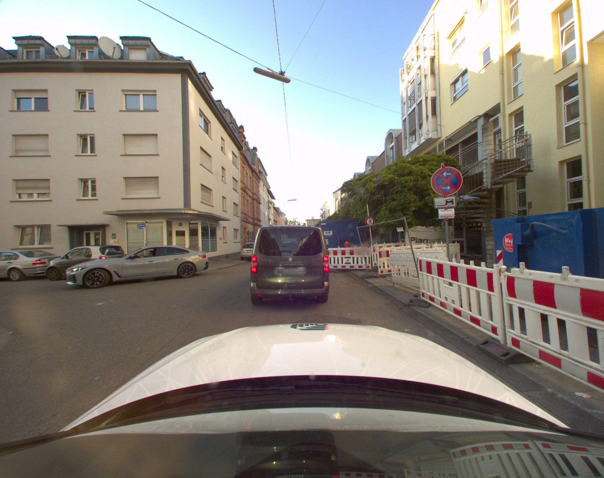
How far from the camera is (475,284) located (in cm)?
329

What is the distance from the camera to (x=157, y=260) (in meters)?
9.18

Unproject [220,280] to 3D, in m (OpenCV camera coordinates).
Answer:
(-3.33, 1.63, 8.76)

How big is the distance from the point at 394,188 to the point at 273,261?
6.92 m

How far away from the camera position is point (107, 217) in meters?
14.2

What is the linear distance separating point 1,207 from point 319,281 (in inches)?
829

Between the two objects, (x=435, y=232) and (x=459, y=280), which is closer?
(x=459, y=280)

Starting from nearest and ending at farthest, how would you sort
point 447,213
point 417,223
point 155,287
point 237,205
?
point 155,287
point 417,223
point 447,213
point 237,205

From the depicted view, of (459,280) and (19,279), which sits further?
(19,279)

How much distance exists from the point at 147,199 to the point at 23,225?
7.53m

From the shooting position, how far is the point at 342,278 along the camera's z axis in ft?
29.8

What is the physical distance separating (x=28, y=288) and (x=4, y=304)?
311cm

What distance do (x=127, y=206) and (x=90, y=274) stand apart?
7.85 metres

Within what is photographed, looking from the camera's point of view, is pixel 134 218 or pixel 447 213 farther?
pixel 134 218

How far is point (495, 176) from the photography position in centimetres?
875

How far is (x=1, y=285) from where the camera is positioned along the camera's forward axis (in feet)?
31.4

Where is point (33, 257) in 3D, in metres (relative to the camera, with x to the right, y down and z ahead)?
(-13.16, 0.92, 10.89)

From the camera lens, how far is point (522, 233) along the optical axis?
12.5 feet

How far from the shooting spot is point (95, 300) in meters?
6.45

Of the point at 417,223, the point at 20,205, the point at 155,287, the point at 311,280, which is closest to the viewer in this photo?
the point at 311,280

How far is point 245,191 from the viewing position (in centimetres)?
2865

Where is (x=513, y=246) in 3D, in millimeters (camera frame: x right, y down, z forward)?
(3592, 154, 3917)

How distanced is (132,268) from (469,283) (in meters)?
10.5
